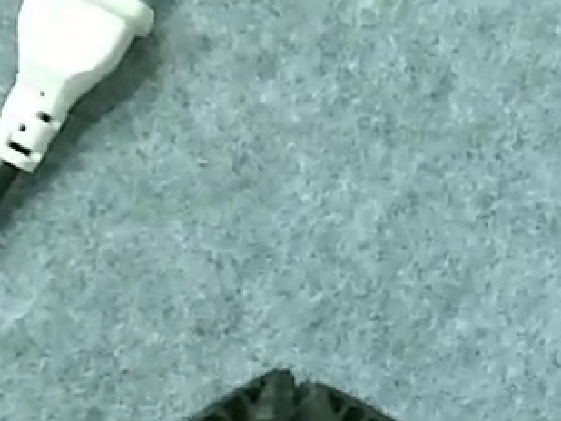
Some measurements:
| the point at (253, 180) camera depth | 0.173 meters |
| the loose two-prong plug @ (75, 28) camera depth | 0.163 meters |
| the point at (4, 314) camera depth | 0.166 meters |
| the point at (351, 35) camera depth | 0.179 meters |
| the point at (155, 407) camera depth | 0.166 meters |
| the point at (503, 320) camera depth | 0.174 meters |
